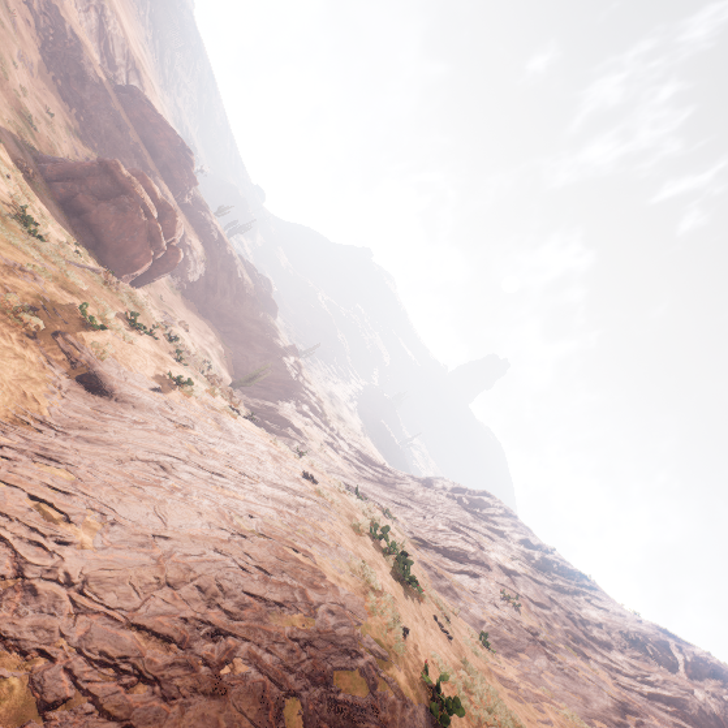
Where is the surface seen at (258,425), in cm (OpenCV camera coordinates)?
(-960, 561, 3874)

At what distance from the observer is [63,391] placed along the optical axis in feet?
29.6

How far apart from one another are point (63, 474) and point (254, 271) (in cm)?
6448

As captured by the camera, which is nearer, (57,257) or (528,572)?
(57,257)

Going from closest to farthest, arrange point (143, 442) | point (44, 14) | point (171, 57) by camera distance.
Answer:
point (143, 442)
point (44, 14)
point (171, 57)

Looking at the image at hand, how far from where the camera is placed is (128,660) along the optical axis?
398 cm

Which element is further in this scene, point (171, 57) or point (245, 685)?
point (171, 57)

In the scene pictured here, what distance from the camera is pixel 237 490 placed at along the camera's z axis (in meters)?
8.28

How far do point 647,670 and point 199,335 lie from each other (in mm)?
46891

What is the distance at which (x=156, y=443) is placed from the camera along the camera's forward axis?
8607mm

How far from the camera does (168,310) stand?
39370 millimetres

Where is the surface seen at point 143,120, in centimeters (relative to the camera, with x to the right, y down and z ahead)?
(-2530, -2811, 4895)

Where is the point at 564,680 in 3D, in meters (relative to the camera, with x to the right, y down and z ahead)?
(8.16, 12.84, 16.71)

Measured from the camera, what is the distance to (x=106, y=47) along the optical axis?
165ft

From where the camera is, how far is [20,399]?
781 cm

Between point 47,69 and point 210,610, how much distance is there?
51682mm

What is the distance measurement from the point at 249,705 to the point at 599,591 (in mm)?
42634

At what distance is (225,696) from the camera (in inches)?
167

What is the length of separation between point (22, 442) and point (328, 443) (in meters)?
43.2

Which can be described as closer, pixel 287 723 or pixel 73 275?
pixel 287 723

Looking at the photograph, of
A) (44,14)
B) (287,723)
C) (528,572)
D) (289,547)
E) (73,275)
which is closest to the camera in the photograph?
(287,723)

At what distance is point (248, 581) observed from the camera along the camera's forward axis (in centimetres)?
572

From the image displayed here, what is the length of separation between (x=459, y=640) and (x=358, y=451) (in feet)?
139
